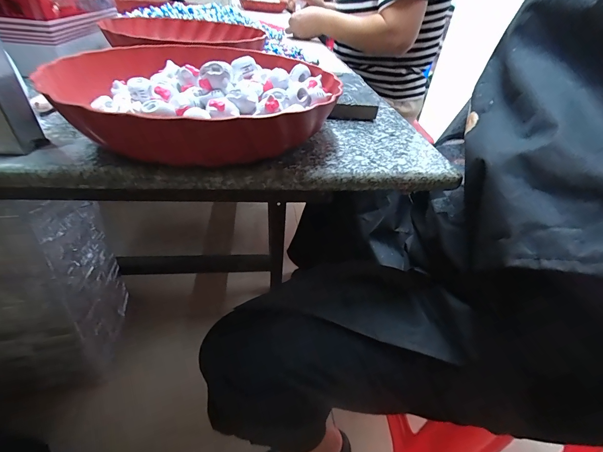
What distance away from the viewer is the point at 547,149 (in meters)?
0.174

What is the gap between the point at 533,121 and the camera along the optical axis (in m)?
0.196

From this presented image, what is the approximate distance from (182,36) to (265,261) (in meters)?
0.623

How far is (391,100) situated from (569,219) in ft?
2.393

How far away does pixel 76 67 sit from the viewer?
0.278m

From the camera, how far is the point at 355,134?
0.317 meters

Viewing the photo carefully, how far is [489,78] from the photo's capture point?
26.7 centimetres

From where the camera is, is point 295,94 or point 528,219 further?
point 295,94

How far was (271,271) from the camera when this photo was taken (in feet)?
3.201

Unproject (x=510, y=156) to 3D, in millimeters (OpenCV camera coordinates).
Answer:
(132, -44, 192)

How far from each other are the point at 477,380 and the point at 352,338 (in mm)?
122

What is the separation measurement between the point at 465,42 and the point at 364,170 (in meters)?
1.311

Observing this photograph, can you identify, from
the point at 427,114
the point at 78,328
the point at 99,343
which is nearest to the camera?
the point at 78,328

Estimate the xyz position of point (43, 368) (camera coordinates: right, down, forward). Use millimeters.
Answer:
(-572, 316, 672)

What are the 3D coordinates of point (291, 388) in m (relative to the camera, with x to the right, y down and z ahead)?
(-0.010, 0.164, 0.306)

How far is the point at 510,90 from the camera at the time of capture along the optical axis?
23.4 centimetres

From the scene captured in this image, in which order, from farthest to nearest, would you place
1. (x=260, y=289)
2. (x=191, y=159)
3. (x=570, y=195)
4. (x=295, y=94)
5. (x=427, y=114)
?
(x=427, y=114), (x=260, y=289), (x=295, y=94), (x=191, y=159), (x=570, y=195)

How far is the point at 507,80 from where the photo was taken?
0.239m

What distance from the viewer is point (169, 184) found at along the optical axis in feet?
0.765

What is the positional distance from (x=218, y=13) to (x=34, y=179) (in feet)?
2.414

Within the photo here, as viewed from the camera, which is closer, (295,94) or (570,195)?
(570,195)

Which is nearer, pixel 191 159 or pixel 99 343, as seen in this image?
pixel 191 159

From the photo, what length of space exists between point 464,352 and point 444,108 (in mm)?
1298
